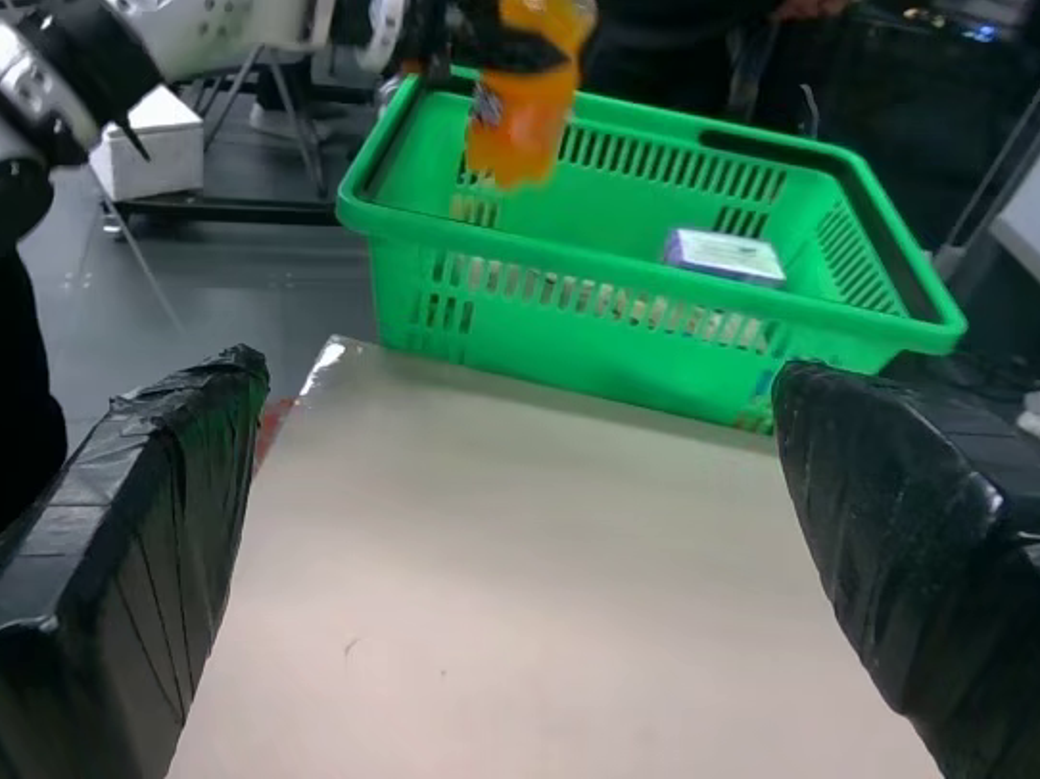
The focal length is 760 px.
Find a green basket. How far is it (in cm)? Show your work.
Position in the image: (641, 269)
Edges: (339, 193), (966, 323)
Size in the image = √((966 − 339)² + (323 − 193)²) = 640 px
True size ≈ 41.4 cm
Depth = focal length × true size ÷ size in the image = 760 × 41.4 ÷ 640 = 49.2 cm
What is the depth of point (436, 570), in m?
0.427
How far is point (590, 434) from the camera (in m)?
0.528
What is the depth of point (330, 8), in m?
0.400
